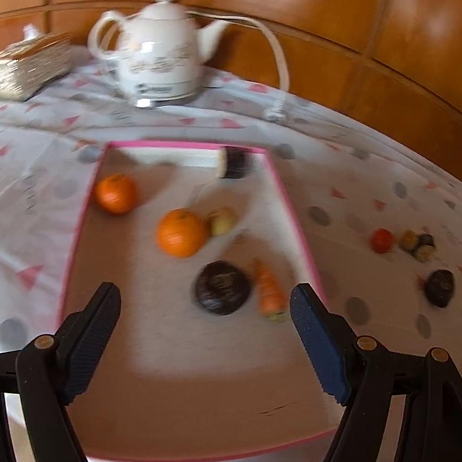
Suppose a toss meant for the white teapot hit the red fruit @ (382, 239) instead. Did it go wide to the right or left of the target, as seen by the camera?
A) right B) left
A

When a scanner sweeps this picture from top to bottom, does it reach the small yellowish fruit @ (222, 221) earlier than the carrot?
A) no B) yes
B

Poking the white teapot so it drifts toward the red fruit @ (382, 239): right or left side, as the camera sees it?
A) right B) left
B

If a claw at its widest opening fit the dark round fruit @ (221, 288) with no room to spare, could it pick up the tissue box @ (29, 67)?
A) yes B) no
B

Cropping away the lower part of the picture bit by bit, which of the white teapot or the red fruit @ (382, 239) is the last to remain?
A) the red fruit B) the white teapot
B

